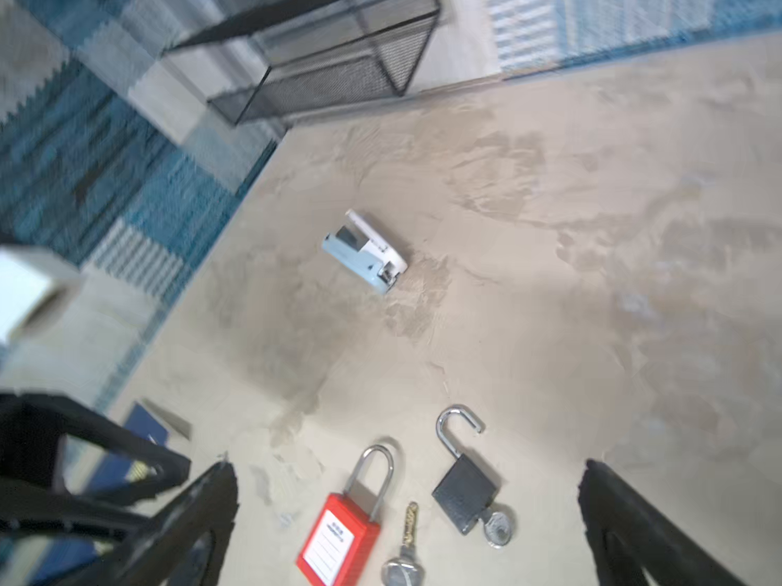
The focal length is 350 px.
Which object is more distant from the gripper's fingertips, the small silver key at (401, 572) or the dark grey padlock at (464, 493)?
The small silver key
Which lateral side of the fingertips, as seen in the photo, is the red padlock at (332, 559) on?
Left
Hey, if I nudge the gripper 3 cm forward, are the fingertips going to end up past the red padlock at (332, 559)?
No
